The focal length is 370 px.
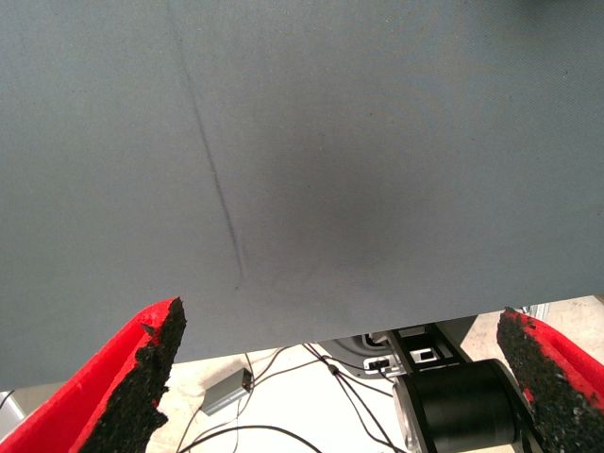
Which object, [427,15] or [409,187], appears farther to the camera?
[409,187]

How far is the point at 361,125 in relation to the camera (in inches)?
9.62

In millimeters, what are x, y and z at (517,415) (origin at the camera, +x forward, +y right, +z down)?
(530, 304, 268)

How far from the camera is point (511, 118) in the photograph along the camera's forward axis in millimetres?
248

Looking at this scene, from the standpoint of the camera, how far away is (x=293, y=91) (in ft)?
0.764

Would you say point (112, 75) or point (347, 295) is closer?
point (112, 75)

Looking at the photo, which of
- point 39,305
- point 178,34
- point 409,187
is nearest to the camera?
point 178,34

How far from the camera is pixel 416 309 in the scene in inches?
12.12

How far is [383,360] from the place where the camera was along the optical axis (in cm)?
109.1

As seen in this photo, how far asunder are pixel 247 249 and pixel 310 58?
139 millimetres

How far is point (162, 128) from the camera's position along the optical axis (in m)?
0.237

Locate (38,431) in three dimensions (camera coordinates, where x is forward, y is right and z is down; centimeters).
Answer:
(5.9, -4.4, 3.3)

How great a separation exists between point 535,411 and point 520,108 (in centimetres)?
22.3

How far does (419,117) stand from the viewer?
24.4cm

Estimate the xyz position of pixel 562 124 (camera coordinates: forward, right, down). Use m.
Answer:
(0.251, 0.175, -0.074)

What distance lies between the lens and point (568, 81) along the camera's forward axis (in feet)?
0.788

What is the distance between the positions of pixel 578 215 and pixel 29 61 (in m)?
0.390

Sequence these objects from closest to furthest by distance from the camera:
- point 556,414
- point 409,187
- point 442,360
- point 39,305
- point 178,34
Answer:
point 556,414 < point 178,34 < point 409,187 < point 39,305 < point 442,360

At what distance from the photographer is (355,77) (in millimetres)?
232

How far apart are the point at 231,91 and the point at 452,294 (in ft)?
0.756

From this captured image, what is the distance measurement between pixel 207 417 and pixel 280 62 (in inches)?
68.44

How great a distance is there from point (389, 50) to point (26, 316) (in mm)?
334

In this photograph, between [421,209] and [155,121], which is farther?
[421,209]
